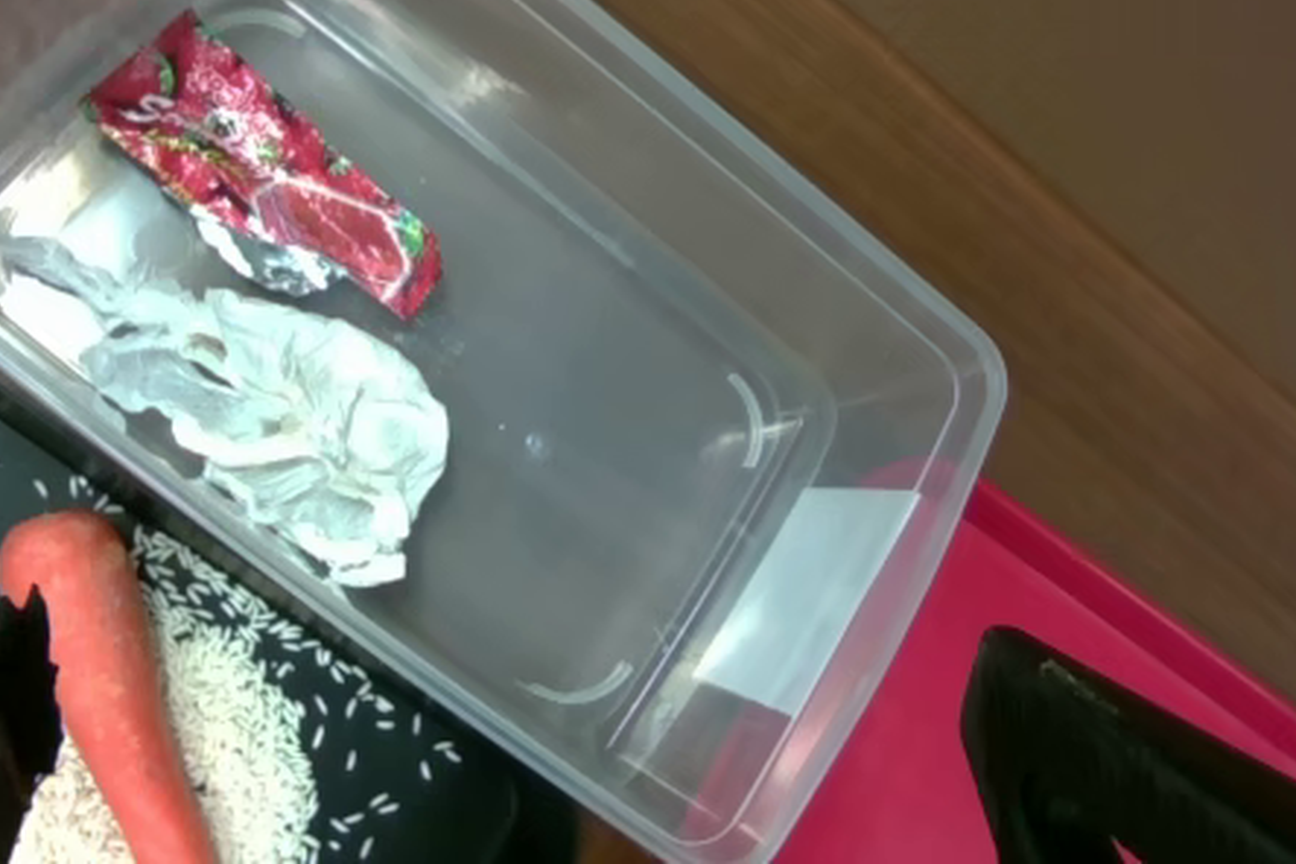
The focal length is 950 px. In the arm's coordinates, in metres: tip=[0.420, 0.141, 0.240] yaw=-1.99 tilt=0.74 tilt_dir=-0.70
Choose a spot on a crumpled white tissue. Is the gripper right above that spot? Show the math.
Crumpled white tissue: at (264, 398)
Spot straight below the gripper: (357, 615)
Error right in the picture ≈ -0.028 m
Error up in the picture ≈ 0.066 m
Picture right, in the arm's axes = (cos(yaw), sin(yaw)) = (cos(-1.99), sin(-1.99)) = (-0.407, -0.913)
Picture up, in the arm's axes = (-sin(yaw), cos(yaw)) = (0.913, -0.407)
Move = error right × picture right + error up × picture up = -0.028 × (-0.407, -0.913) + 0.066 × (0.913, -0.407) = (0.072, -0.001) m
Target = tip + move = (0.420, 0.141) + (0.072, -0.001) = (0.492, 0.140) m
Length of the move = √(0.072² + (-0.001)²) = 0.072 m
Lined up (within 0.02 m)? 0.072 ≥ 0.02, so no
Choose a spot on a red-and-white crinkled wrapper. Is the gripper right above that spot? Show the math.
Red-and-white crinkled wrapper: at (270, 182)
Spot straight below the gripper: (357, 615)
Error right in the picture ≈ -0.032 m
Error up in the picture ≈ 0.148 m
Picture right, in the arm's axes = (cos(yaw), sin(yaw)) = (cos(-1.99), sin(-1.99)) = (-0.407, -0.913)
Picture up, in the arm's axes = (-sin(yaw), cos(yaw)) = (0.913, -0.407)
Move = error right × picture right + error up × picture up = -0.032 × (-0.407, -0.913) + 0.148 × (0.913, -0.407) = (0.148, -0.031) m
Target = tip + move = (0.420, 0.141) + (0.148, -0.031) = (0.568, 0.110) m
Length of the move = √(0.148² + (-0.031)²) = 0.151 m
Lined up (within 0.02 m)? 0.151 ≥ 0.02, so no
